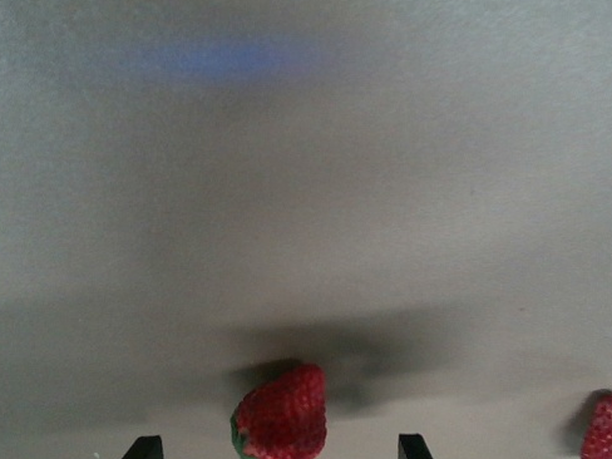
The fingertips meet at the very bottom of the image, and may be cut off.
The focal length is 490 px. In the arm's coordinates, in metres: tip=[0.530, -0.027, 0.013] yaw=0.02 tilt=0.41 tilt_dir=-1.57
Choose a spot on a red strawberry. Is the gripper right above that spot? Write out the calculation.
Red strawberry: pixel (281, 418)
Spot straight below the gripper: (280, 450)
Offset right in the picture: about 0.000 m
Offset up in the picture: about 0.016 m
Picture right, in the arm's axes = (cos(yaw), sin(yaw)) = (cos(0.02), sin(0.02)) = (1.000, 0.020)
Picture up, in the arm's axes = (-sin(yaw), cos(yaw)) = (-0.020, 1.000)
Move = offset right * picture right + offset up * picture up = 0.000 * (1.000, 0.020) + 0.016 * (-0.020, 1.000) = (0.000, 0.016) m
Goal = tip + move = (0.530, -0.027) + (0.000, 0.016) = (0.530, -0.011) m
Length of the move = sqrt(0.000^2 + 0.016^2) = 0.016 m
Lined up (within 0.02 m)? 0.016 < 0.02, so yes
